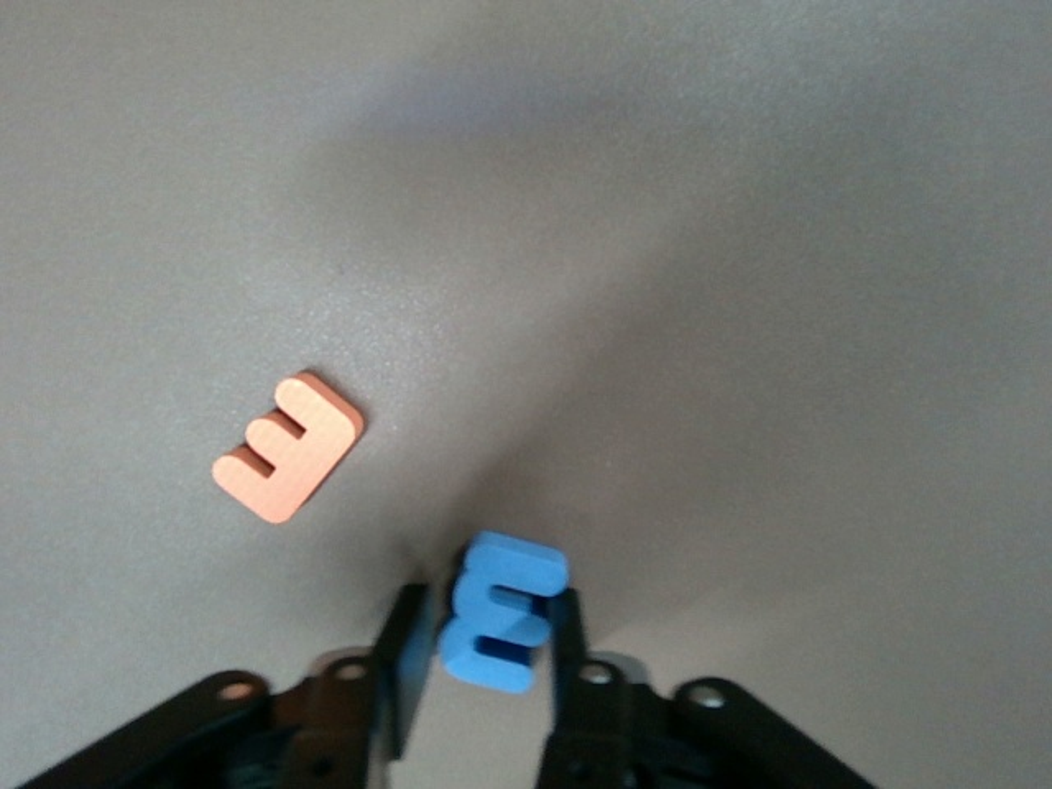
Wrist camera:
**Could you tell me the width of the orange letter (inches)?**
To fit around the orange letter, the fingers should spread 0.8 inches.

**Next: overall length of the orange letter. (in inches)**
Taking its longest dimension, the orange letter measures about 1.3 inches.

